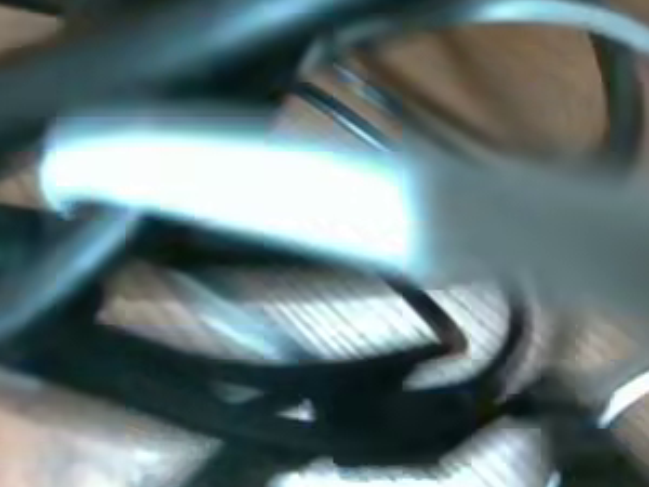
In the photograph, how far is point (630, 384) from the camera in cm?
17.9

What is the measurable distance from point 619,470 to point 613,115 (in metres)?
0.13

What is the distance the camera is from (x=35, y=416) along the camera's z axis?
0.27m

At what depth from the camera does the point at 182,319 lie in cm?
23.9

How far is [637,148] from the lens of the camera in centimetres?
17.8

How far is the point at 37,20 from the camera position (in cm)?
26.9

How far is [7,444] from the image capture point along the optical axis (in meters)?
0.27

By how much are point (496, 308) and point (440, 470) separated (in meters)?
0.05

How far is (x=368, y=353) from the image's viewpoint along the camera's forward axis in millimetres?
210

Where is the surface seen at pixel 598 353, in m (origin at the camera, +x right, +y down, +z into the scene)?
(0.073, 0.029, 0.183)

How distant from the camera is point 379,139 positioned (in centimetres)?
21.1

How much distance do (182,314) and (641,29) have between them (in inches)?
6.51

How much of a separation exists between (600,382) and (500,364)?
27 millimetres

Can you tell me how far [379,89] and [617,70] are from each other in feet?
0.23

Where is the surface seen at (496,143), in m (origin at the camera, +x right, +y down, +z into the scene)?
(0.049, -0.028, 0.195)

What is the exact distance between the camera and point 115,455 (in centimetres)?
25.0

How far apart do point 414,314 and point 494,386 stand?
0.098ft

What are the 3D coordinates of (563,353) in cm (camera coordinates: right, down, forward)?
(6.5, 3.0, 18.6)
